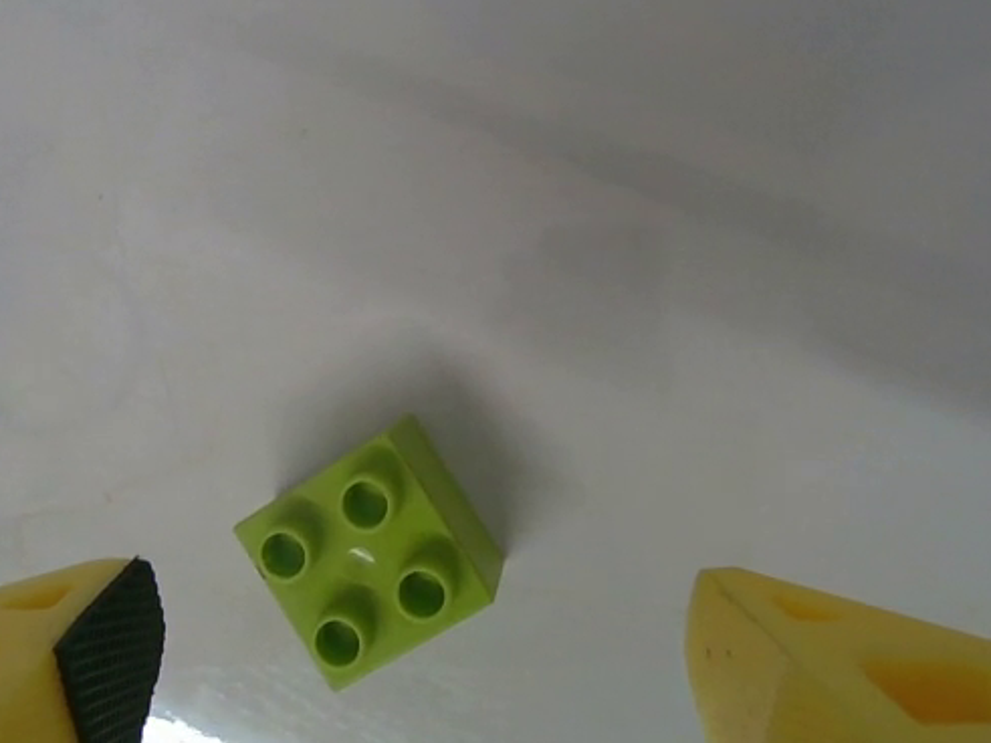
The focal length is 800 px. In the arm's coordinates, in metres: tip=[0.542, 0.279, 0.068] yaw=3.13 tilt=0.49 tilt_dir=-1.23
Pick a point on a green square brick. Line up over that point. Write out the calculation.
Green square brick: pixel (376, 556)
Spot straight below the gripper: (455, 528)
Offset right in the picture: about -0.012 m
Offset up in the picture: about -0.005 m
Picture right, in the arm's axes = (cos(yaw), sin(yaw)) = (cos(3.13), sin(3.13)) = (-1.000, 0.012)
Picture up, in the arm's axes = (-sin(yaw), cos(yaw)) = (-0.012, -1.000)
Move = offset right * picture right + offset up * picture up = -0.012 * (-1.000, 0.012) + (-0.005) * (-0.012, -1.000) = (0.012, 0.005) m
Target = tip + move = (0.542, 0.279) + (0.012, 0.005) = (0.554, 0.284) m
Length of the move = sqrt(0.012^2 + 0.005^2) = 0.013 m
Already lined up (within 0.02 m)? 0.013 < 0.02, so yes
